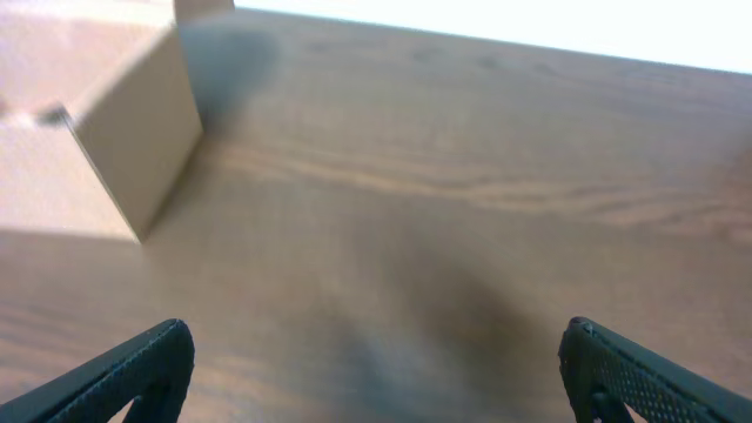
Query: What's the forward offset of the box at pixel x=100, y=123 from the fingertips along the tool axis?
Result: Estimated 6 in.
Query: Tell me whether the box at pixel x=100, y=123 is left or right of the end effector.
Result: Left, no doubt.
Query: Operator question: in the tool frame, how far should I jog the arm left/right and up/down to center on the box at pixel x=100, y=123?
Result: It's 6 in left and 1 in up in the gripper's frame.
